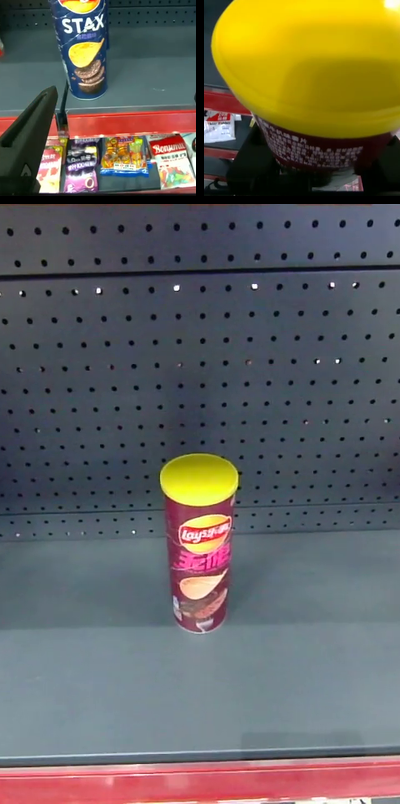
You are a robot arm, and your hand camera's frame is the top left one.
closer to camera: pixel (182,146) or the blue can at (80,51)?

The blue can at (80,51) is the nearer one.

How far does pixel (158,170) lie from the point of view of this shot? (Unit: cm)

The depth is 57 cm.

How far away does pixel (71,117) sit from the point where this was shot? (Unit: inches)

Close to 11 in.

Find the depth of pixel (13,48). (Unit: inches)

It's about 16 in away.

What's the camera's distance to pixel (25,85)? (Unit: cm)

32 cm, roughly.

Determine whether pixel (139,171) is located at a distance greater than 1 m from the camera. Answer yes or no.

no

